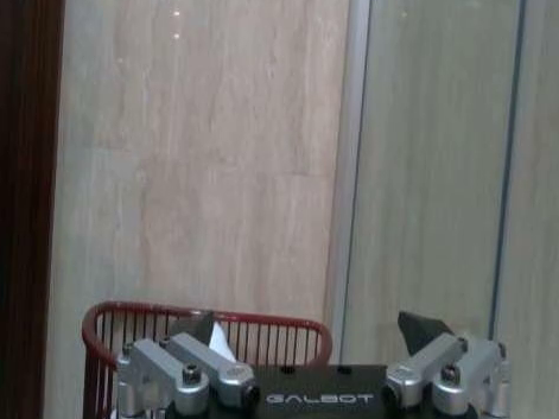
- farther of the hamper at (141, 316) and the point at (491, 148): the hamper at (141, 316)
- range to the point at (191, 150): 27.1 inches
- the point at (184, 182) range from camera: 27.1 inches
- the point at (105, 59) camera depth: 25.7 inches
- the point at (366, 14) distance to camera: 27.2 inches
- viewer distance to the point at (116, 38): 25.7 inches
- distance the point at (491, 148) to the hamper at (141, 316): 22.3 inches
